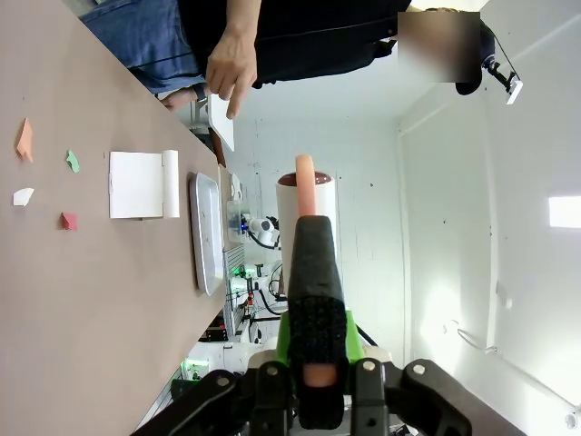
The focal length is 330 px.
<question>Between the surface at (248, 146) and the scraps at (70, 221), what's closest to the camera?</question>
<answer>scraps at (70, 221)</answer>
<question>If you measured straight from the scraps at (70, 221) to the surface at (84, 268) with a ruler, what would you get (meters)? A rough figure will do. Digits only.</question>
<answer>0.07</answer>
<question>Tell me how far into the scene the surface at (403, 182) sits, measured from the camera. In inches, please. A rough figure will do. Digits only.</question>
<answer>159</answer>
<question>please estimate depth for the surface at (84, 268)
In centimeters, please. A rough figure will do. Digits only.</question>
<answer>37</answer>
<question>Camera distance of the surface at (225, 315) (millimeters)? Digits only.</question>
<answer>2146</answer>
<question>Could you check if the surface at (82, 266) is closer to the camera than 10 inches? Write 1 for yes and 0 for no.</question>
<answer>0</answer>
